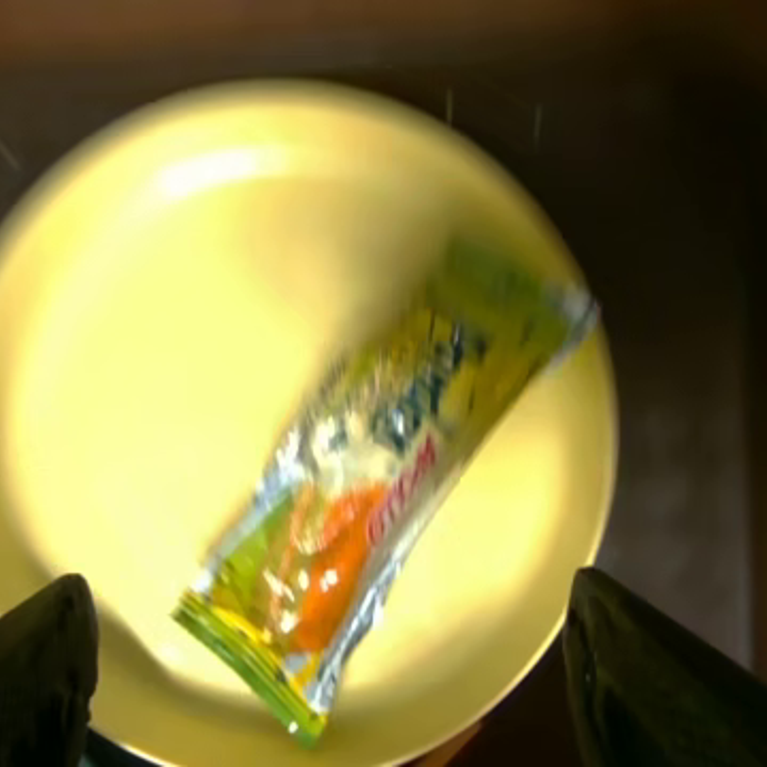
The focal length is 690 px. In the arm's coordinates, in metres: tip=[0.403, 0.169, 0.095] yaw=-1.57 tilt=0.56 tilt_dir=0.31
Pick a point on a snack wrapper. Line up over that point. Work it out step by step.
Snack wrapper: at (388, 491)
Where the gripper would land: (381, 547)
Error right in the picture ~ 0.002 m
Error up in the picture ~ 0.015 m
Picture right, in the arm's axes = (cos(yaw), sin(yaw)) = (cos(-1.57), sin(-1.57)) = (0.001, -1.000)
Picture up, in the arm's axes = (-sin(yaw), cos(yaw)) = (1.000, 0.001)
Move = error right * picture right + error up * picture up = 0.002 * (0.001, -1.000) + 0.015 * (1.000, 0.001) = (0.015, -0.002) m
Target = tip + move = (0.403, 0.169) + (0.015, -0.002) = (0.418, 0.167) m
Length of the move = sqrt(0.015**2 + (-0.002)**2) = 0.015 m
Lined up already (within 0.02 m)? 0.015 < 0.02, so yes
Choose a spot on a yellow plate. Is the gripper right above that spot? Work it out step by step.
Yellow plate: at (113, 363)
Where the gripper would land: (381, 547)
Error right in the picture ~ -0.081 m
Error up in the picture ~ 0.052 m
Picture right, in the arm's axes = (cos(yaw), sin(yaw)) = (cos(-1.57), sin(-1.57)) = (0.001, -1.000)
Picture up, in the arm's axes = (-sin(yaw), cos(yaw)) = (1.000, 0.001)
Move = error right * picture right + error up * picture up = -0.081 * (0.001, -1.000) + 0.052 * (1.000, 0.001) = (0.052, 0.081) m
Target = tip + move = (0.403, 0.169) + (0.052, 0.081) = (0.455, 0.250) m
Length of the move = sqrt(0.052**2 + 0.081**2) = 0.096 m
Lined up (within 0.02 m)? 0.096 >= 0.02, so no
